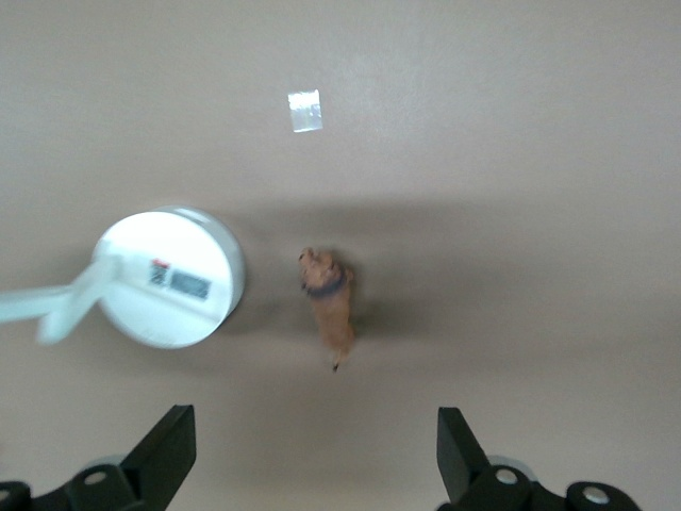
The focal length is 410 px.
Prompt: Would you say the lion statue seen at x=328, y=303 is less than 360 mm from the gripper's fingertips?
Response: Yep

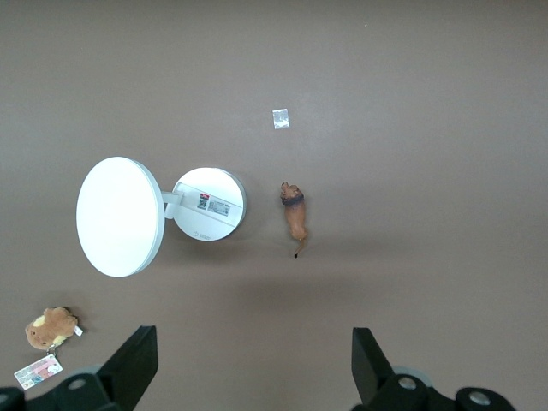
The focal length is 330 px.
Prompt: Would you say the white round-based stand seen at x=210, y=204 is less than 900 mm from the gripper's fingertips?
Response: Yep

